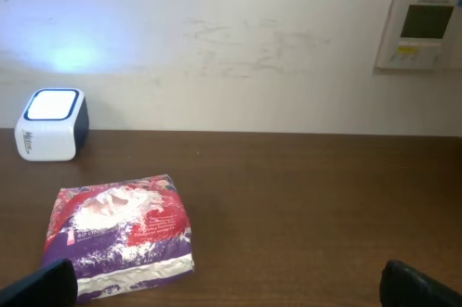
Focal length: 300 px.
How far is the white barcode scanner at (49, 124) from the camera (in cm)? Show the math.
Physical span: about 11.4 cm
Opposite edges: (17, 124), (88, 124)
Span in the image = 88 - 17 = 71 px
Depth = focal length * physical span / span in the image = 300 * 11.4 / 71 = 48.2 cm
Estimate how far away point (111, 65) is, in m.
0.557
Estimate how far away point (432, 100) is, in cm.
62.2
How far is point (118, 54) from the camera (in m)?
0.548
